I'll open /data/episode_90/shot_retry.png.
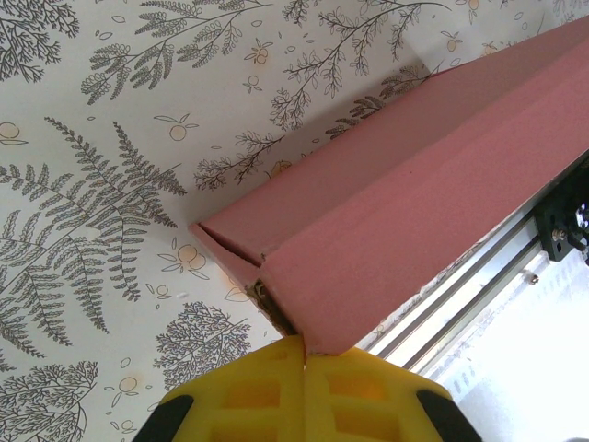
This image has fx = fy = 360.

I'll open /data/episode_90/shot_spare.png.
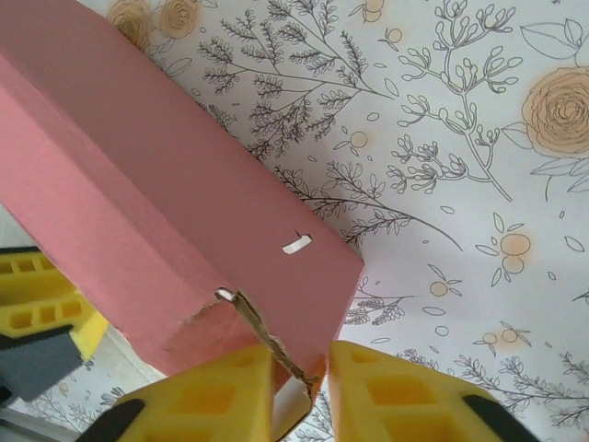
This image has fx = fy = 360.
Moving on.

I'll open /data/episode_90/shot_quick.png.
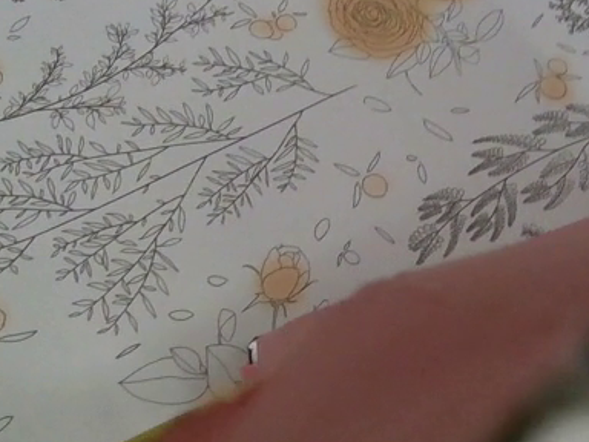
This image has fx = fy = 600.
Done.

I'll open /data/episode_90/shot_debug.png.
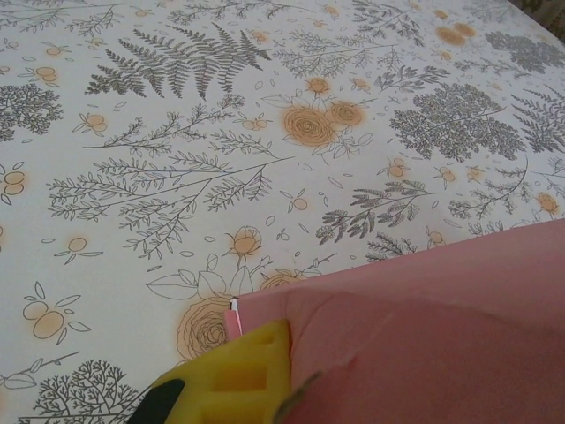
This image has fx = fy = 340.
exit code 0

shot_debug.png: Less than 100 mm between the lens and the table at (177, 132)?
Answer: Nope
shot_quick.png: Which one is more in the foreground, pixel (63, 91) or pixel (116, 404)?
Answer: pixel (116, 404)
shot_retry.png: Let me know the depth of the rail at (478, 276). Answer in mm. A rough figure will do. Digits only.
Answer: 324
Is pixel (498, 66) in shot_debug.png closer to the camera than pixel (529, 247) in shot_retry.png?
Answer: Nope
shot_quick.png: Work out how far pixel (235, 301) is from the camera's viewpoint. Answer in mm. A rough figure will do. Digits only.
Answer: 194
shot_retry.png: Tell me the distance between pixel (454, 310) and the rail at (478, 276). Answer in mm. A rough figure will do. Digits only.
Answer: 39
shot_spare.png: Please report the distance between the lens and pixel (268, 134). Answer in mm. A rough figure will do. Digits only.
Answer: 211
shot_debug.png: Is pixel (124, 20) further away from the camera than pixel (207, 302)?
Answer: Yep
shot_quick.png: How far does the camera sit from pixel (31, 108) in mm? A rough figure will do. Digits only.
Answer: 209
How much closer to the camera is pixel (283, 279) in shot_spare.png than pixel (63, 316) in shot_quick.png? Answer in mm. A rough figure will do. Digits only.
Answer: 74
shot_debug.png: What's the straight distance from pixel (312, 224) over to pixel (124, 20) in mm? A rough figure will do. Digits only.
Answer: 248
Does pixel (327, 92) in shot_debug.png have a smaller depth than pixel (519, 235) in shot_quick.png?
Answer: Nope
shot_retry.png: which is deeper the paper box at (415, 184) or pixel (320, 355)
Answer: paper box at (415, 184)
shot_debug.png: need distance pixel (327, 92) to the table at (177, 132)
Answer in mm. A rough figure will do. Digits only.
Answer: 140
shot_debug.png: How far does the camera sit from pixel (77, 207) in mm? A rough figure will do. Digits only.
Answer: 194
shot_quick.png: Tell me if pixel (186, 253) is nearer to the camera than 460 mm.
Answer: Yep
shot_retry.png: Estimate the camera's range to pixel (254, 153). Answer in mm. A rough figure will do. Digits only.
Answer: 211
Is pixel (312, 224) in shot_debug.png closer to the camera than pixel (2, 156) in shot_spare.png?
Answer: Nope
